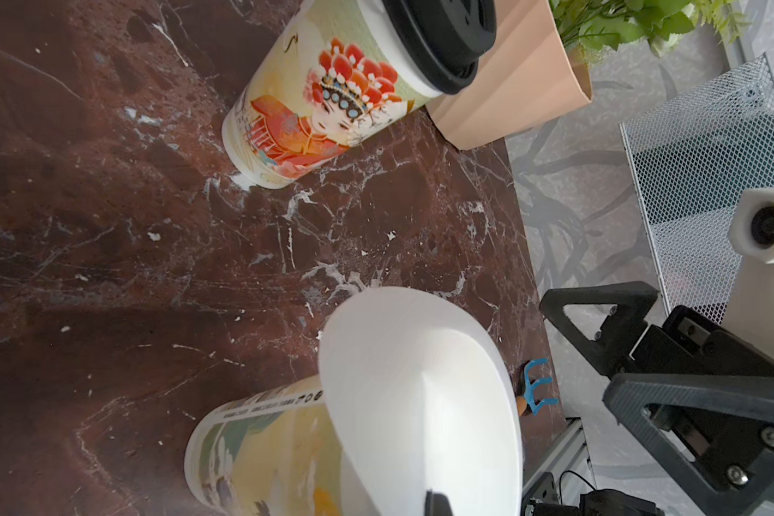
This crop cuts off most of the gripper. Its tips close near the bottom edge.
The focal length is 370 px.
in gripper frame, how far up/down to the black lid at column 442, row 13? Up 4.9 in.
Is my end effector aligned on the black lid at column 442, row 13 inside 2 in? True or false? false
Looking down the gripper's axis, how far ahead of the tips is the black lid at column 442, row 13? Approximately 5.5 in.
